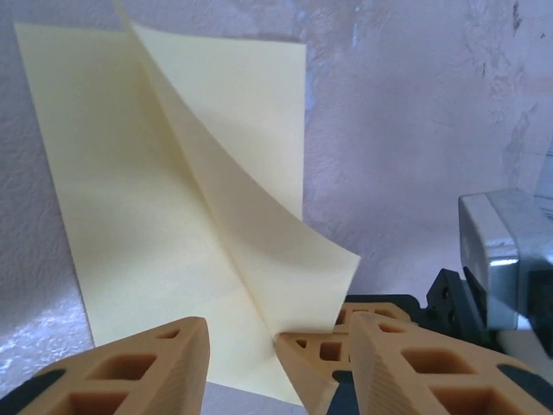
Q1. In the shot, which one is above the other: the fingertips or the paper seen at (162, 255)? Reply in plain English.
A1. In the shot, the paper seen at (162, 255) is above the fingertips.

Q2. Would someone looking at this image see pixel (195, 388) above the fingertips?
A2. No.

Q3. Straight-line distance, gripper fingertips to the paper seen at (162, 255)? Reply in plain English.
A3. The paper seen at (162, 255) is 51 mm away.

